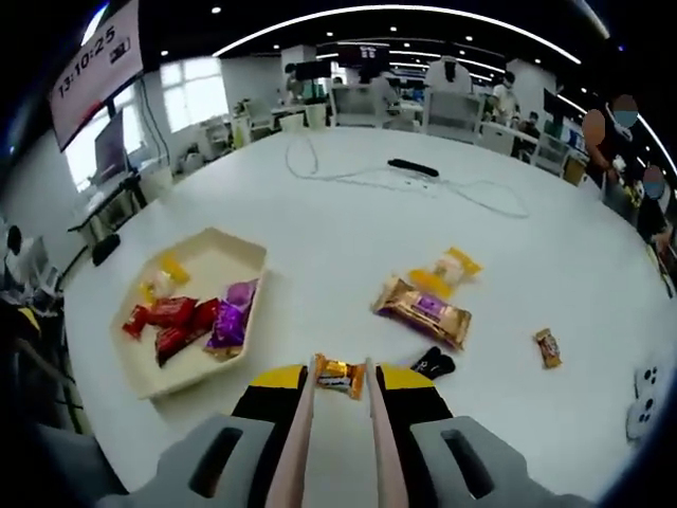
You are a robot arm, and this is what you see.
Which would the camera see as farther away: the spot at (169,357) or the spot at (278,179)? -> the spot at (278,179)
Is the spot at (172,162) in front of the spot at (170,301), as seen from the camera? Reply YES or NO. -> NO
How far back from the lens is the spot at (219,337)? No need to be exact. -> around 6 inches
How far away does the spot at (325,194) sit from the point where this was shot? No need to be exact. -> around 14 inches
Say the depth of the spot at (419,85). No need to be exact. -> around 158 inches
